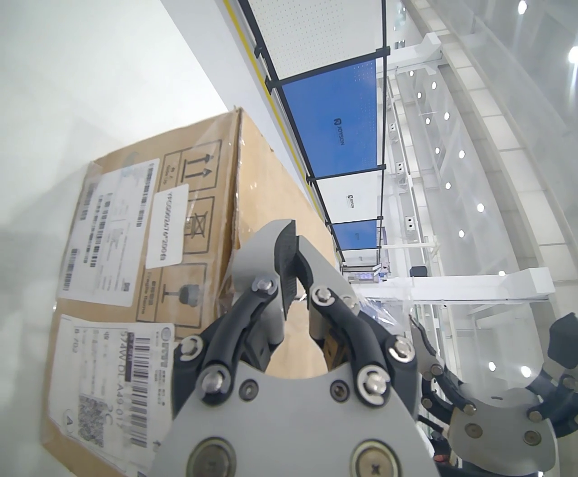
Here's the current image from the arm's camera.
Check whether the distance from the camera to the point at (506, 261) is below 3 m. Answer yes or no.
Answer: No
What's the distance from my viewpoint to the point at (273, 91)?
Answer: 230.9 cm
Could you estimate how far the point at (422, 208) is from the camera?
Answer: 578.3 cm
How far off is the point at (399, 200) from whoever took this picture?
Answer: 565.2 cm
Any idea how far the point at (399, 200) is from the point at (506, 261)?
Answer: 266.6 cm
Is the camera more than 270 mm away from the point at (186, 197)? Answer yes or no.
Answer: No
